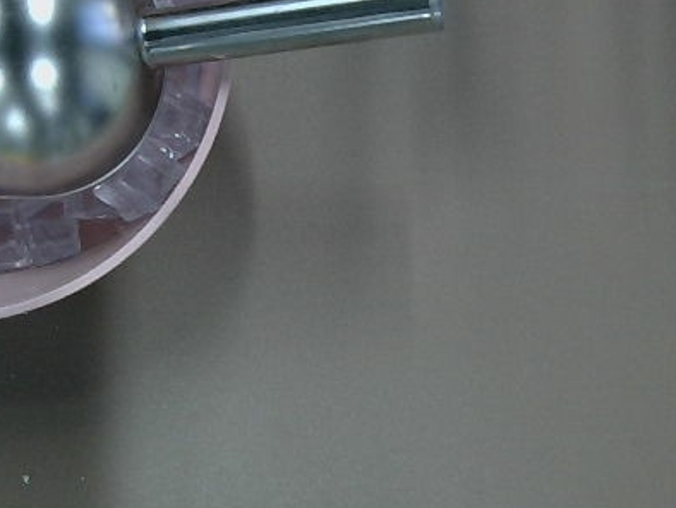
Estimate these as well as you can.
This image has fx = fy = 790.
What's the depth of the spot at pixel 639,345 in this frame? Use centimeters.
38 centimeters.
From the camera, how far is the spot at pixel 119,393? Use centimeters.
35 centimeters.
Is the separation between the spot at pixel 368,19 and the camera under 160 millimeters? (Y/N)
N.
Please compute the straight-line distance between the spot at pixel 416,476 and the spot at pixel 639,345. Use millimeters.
119 millimeters.
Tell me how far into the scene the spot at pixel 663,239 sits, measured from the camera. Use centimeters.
38 centimeters.
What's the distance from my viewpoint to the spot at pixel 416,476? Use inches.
15 inches.
